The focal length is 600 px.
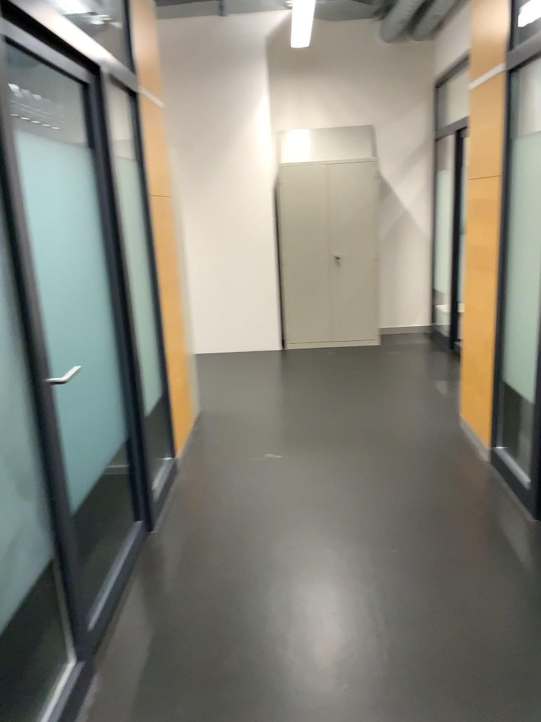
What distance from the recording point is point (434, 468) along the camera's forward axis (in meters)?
3.38

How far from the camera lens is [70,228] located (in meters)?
2.04

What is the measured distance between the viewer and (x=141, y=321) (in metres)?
2.84

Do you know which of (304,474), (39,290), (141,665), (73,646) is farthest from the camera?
(304,474)

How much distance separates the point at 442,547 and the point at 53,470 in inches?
67.2

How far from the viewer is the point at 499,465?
326cm

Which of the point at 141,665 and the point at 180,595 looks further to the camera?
the point at 180,595

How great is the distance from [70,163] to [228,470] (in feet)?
6.56

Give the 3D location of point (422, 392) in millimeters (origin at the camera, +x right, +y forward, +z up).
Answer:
(1201, 4695, -305)

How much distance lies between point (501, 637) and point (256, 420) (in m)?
2.39

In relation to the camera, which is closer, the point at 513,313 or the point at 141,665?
the point at 141,665

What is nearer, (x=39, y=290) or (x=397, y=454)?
(x=39, y=290)

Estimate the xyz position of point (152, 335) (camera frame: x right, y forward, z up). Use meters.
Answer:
(-0.57, 2.92, 0.08)

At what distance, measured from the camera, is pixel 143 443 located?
277 centimetres

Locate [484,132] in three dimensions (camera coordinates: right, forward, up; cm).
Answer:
(110, 306, 112)

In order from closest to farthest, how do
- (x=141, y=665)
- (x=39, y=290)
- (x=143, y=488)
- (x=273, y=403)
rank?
1. (x=39, y=290)
2. (x=141, y=665)
3. (x=143, y=488)
4. (x=273, y=403)

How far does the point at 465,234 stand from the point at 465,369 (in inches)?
30.6

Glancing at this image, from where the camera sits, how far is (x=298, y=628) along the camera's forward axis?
216 cm

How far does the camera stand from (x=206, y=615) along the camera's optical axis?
2.25m

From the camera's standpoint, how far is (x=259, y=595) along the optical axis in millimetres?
2354

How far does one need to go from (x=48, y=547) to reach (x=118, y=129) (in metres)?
2.07

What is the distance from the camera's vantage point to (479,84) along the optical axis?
9.71 feet

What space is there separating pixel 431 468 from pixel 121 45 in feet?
8.96
